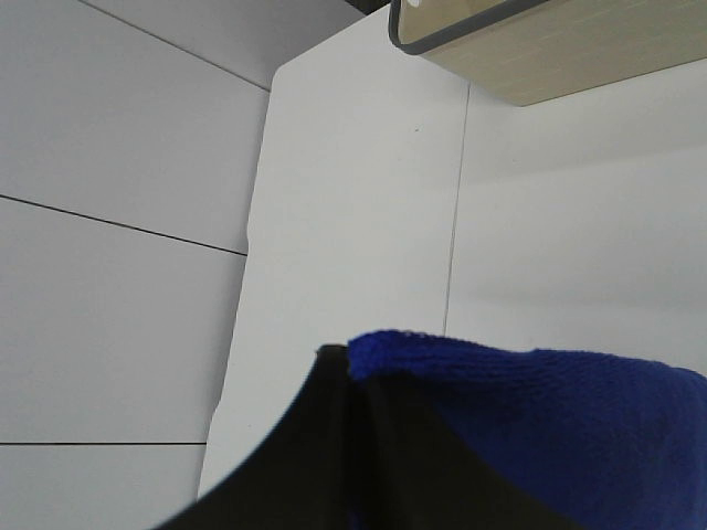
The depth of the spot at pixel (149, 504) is 104 centimeters.
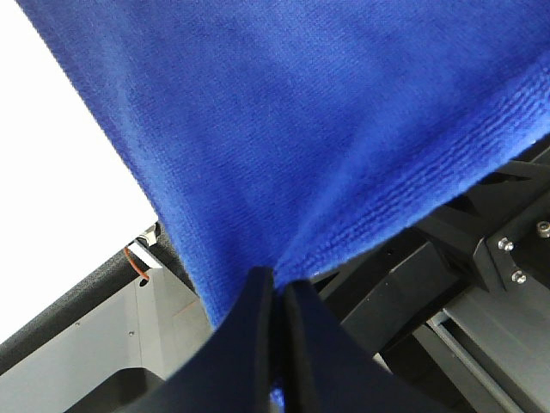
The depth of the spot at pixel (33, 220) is 22 centimeters.
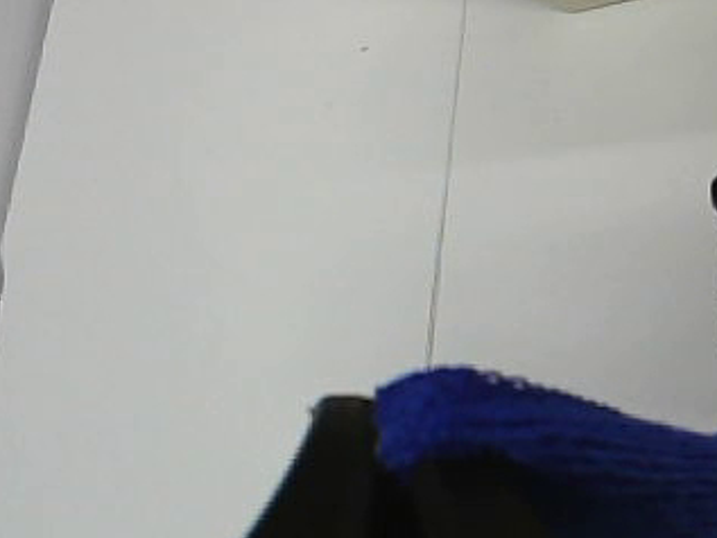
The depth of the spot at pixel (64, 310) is 106 centimeters.
